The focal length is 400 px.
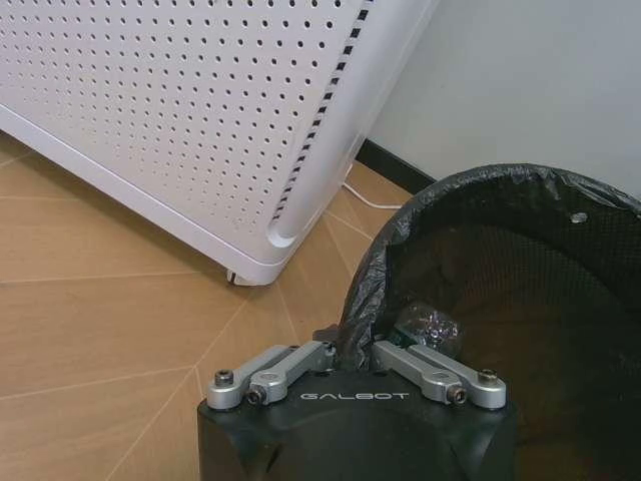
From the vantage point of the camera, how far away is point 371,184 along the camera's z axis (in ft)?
2.95

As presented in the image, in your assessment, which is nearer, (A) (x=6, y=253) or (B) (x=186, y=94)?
(B) (x=186, y=94)

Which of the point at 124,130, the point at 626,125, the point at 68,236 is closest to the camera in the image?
the point at 124,130

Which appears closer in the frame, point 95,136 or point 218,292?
point 95,136

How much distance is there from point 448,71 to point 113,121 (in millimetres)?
626

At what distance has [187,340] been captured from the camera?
49.5cm

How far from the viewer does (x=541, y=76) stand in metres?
0.73

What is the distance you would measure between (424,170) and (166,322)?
0.65 m

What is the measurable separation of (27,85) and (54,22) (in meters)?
0.11

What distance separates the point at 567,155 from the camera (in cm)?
78.1

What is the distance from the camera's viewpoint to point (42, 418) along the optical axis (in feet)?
1.28

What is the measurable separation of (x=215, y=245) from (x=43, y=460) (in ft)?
0.89

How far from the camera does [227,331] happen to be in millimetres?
522

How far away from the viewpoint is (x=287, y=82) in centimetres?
34.9

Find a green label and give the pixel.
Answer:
(426, 325)

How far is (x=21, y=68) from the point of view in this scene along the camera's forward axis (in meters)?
0.46

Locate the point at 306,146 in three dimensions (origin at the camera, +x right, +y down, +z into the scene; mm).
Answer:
(-15, -96, 389)

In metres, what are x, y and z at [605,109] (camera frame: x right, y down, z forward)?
(0.518, -0.246, 0.717)
